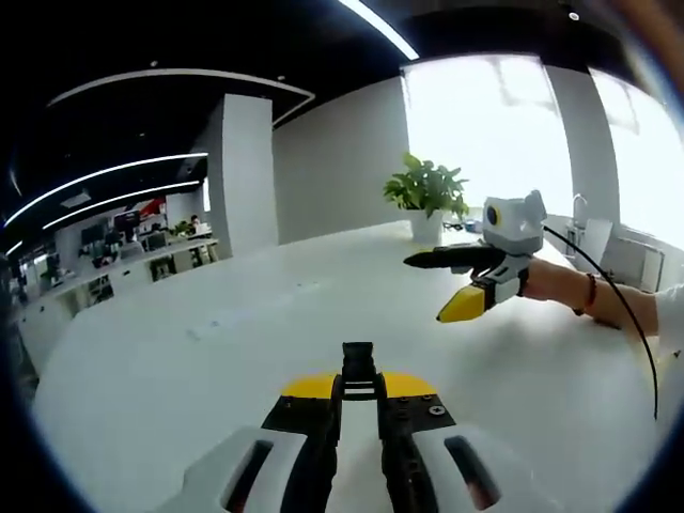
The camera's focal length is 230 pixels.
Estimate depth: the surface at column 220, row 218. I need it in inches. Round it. Approx. 78 inches
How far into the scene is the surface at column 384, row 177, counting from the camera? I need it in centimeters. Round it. Approx. 231 centimeters
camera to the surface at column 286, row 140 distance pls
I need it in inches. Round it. Approx. 118 inches
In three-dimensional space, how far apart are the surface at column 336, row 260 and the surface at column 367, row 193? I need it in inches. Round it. Approx. 80 inches
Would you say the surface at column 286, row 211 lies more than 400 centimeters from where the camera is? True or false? False
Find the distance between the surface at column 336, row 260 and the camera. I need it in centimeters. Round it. Approx. 64 centimeters
